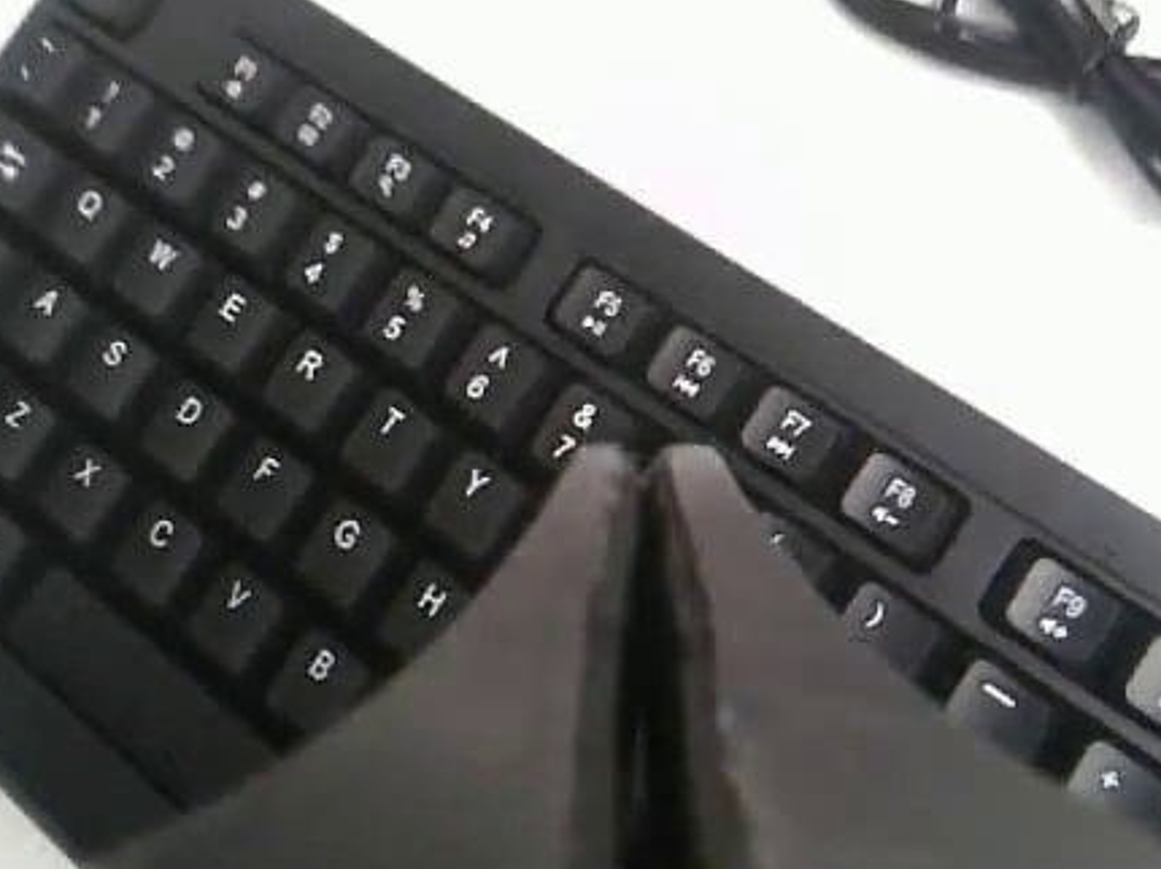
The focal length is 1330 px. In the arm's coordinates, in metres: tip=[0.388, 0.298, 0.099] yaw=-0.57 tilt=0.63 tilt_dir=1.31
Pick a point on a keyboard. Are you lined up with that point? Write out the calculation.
Keyboard: pixel (225, 344)
Going straight down, the gripper lands at: (768, 597)
Error right in the image ≈ -0.096 m
Error up in the image ≈ 0.043 m
Image right, in the arm's axes = (cos(yaw), sin(yaw)) = (cos(-0.57), sin(-0.57)) = (0.842, -0.540)
Image up, in the arm's axes = (-sin(yaw), cos(yaw)) = (0.540, 0.842)
Move = error right × image right + error up × image up = -0.096 × (0.842, -0.540) + 0.043 × (0.540, 0.842) = (-0.058, 0.088) m
New position = tip + move = (0.388, 0.298) + (-0.058, 0.088) = (0.330, 0.386) m
Distance to move = √((-0.058)² + 0.088²) = 0.105 m
Lined up (within 0.02 m)? 0.105 ≥ 0.02, so no
